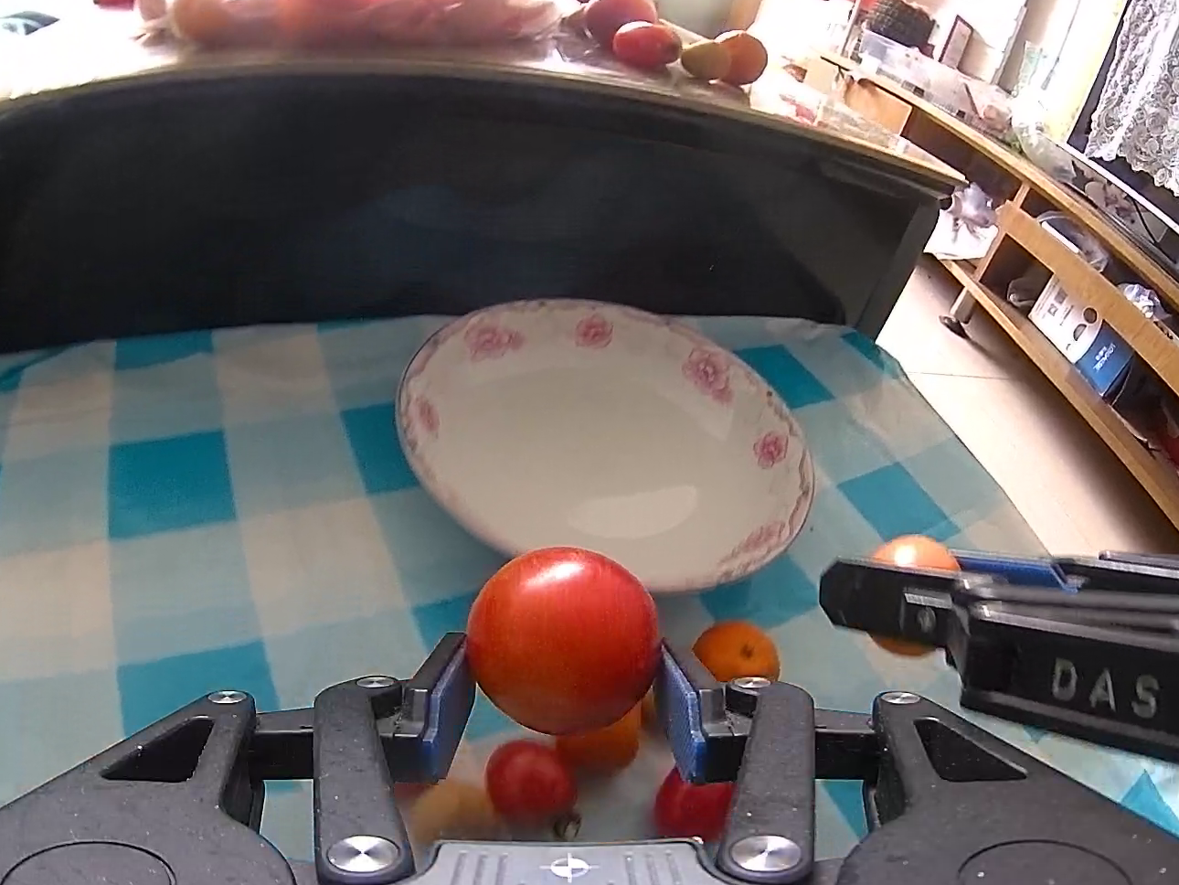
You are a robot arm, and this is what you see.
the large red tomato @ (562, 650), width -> ~3.9 centimeters
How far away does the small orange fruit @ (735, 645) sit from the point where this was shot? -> ~23.0 centimeters
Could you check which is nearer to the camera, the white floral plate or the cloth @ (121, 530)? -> the cloth
